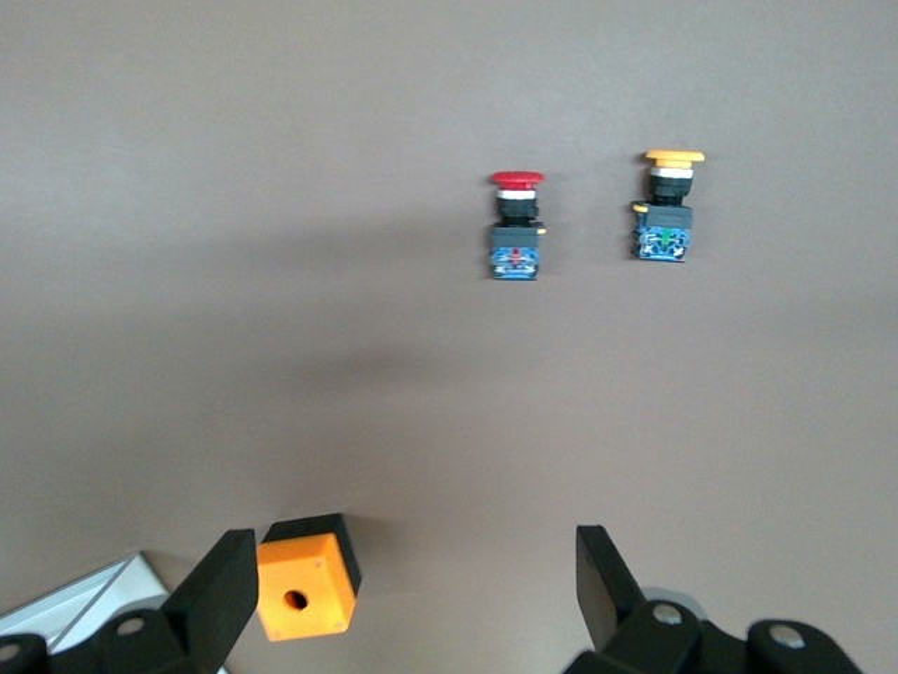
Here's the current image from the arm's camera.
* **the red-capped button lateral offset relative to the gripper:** right 5 centimetres
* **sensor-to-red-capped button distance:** 38 centimetres
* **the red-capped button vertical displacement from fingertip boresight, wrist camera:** up 15 centimetres
